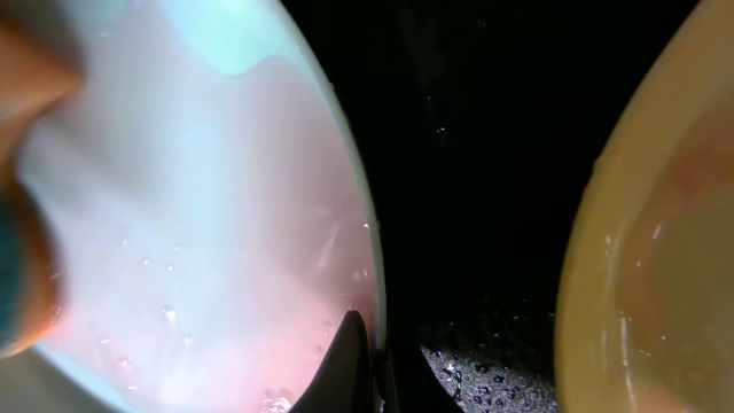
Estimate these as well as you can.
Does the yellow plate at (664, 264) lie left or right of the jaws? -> I'd say right.
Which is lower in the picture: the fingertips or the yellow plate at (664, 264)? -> The fingertips are lower in the picture.
